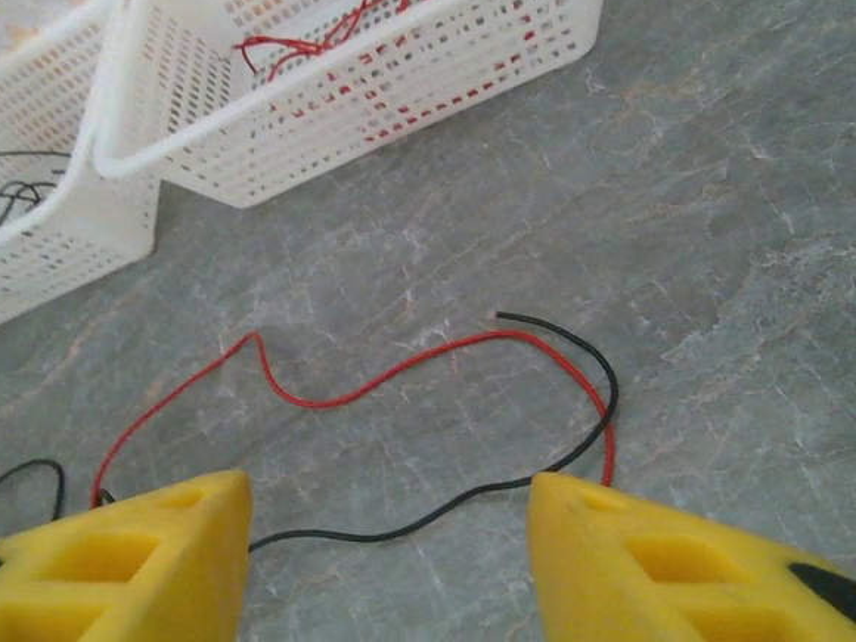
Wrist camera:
Please check if the fingers are aligned to the white basket near (362,102) within 40 mm.
Yep.

Moving forward 500 mm along where it's aimed, does the hand stay short of the white basket near (362,102)?
Nope.

